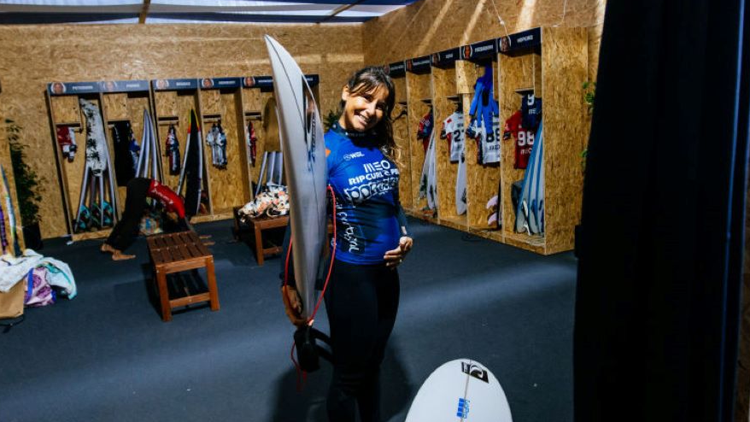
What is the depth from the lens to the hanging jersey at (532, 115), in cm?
457.8
